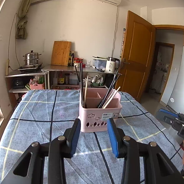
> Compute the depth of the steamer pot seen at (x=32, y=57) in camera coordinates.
104.2 centimeters
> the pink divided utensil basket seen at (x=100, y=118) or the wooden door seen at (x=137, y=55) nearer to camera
the pink divided utensil basket
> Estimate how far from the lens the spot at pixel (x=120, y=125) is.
36.3 centimeters
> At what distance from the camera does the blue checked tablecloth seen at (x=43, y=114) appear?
35.8 centimeters
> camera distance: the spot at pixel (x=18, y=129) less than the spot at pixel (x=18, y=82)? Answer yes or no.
yes
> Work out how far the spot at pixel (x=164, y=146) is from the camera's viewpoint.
24.1 centimeters
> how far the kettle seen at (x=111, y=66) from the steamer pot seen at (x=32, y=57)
119.5 centimeters
